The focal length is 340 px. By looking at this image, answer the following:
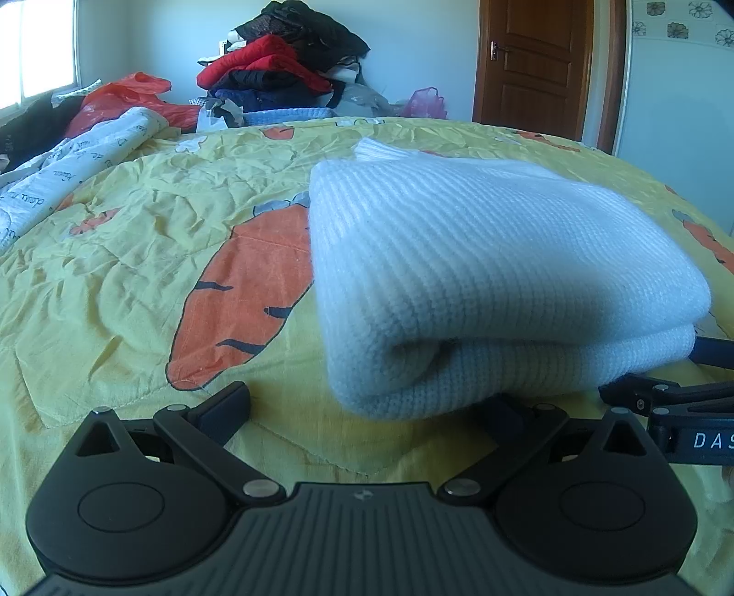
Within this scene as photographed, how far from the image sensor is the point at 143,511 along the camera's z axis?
0.148 feet

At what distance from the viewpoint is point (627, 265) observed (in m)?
0.123

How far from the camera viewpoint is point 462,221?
0.122 m

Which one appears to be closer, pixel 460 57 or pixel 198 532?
pixel 198 532

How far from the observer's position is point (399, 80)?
6.329 feet

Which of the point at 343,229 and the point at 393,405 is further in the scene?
the point at 343,229

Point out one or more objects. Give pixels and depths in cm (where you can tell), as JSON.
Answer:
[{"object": "white printed quilt", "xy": [69, 170]}, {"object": "yellow carrot-print bedspread", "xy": [137, 284], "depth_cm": 19.9}, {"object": "pale blue ribbed knit sweater", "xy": [482, 275], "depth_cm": 10.1}]

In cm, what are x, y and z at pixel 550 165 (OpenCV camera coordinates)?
(30.7, -22.7, 46.6)

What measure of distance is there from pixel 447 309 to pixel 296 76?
1.762 metres

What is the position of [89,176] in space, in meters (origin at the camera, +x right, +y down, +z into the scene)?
(-0.416, -0.195, 0.369)

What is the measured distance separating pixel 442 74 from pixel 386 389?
7.962ft

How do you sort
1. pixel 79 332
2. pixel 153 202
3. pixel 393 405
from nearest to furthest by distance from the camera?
1. pixel 393 405
2. pixel 79 332
3. pixel 153 202

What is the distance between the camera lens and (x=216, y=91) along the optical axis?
1.397 m

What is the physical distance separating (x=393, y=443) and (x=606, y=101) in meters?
1.617

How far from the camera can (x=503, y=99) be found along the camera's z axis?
190.9cm

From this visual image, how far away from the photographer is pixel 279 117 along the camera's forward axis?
0.808 m

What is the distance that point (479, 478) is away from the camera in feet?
0.204

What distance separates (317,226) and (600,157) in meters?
0.761
